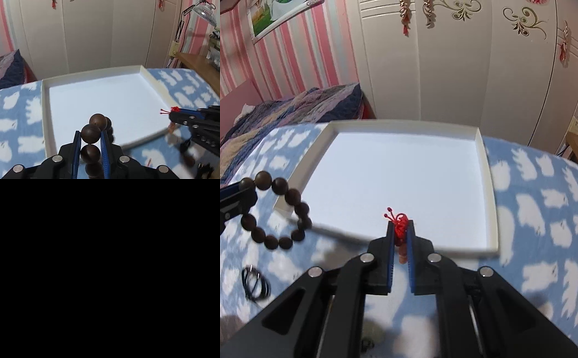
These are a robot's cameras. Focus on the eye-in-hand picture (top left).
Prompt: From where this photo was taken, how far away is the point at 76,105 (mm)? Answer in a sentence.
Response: The camera sees the point at 76,105 at a depth of 314 mm.

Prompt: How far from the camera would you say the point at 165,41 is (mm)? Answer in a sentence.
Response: Measured from the camera, the point at 165,41 is 1243 mm away.

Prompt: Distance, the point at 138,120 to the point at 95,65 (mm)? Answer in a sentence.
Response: The point at 138,120 and the point at 95,65 sit about 963 mm from each other.

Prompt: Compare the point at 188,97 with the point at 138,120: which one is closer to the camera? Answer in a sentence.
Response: Depth-wise, of the point at 188,97 and the point at 138,120, the nearer is the point at 138,120.

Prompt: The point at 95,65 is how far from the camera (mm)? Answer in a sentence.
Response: Measured from the camera, the point at 95,65 is 1197 mm away.

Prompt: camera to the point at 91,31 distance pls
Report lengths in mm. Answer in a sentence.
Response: Looking through the camera, the point at 91,31 is about 975 mm away.

